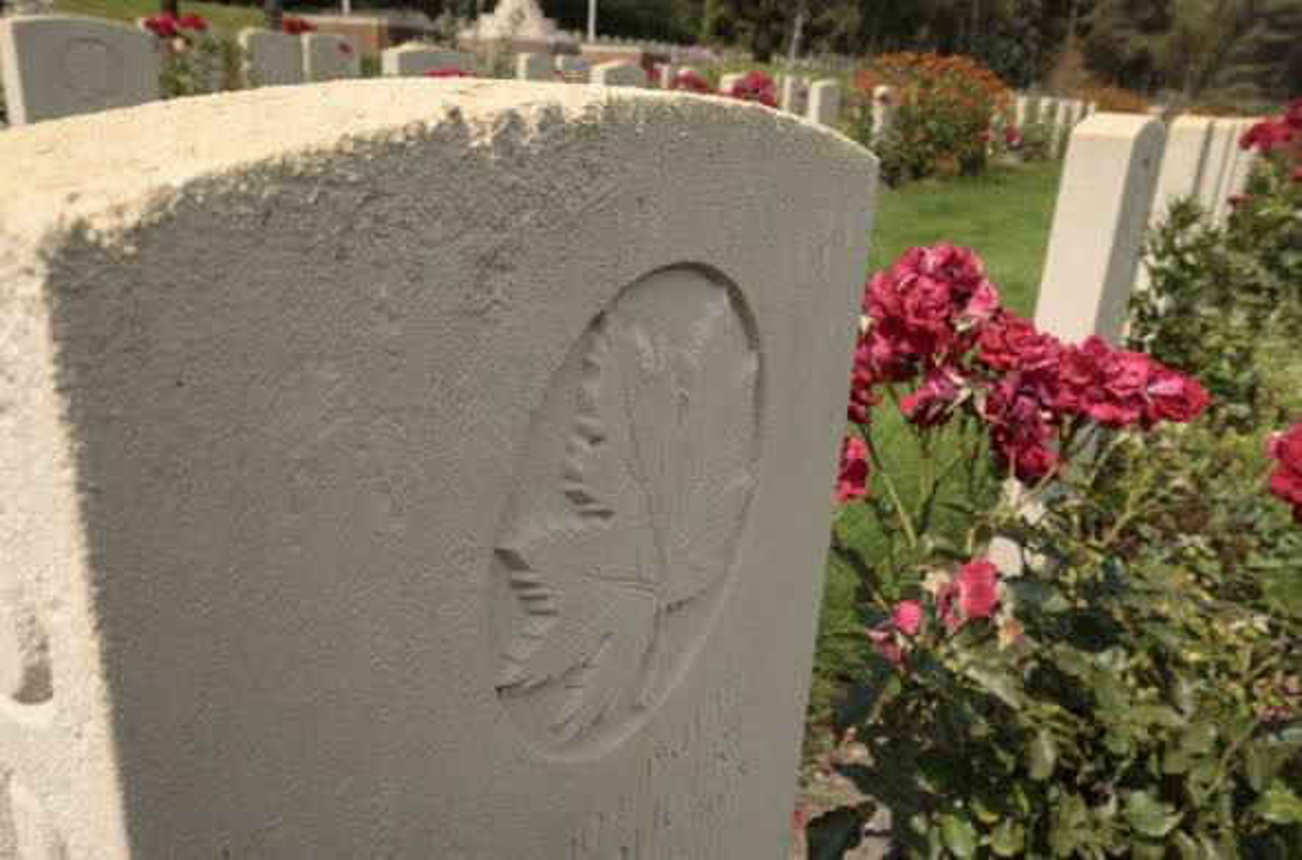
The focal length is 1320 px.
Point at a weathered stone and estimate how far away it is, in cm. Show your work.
Pixel: (1100, 226)
Edge pixels: (1071, 340), (1126, 115)
Apparent size = sqrt((1126 - 1071)^2 + (340 - 115)^2) = 232 px
Real size ≈ 43.1 cm
Distance = focal length * real size / apparent size = 1320 * 43.1 / 232 = 245.2 cm
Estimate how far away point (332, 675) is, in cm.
109.6
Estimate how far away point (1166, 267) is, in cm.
360.2
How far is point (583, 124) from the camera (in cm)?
115.7
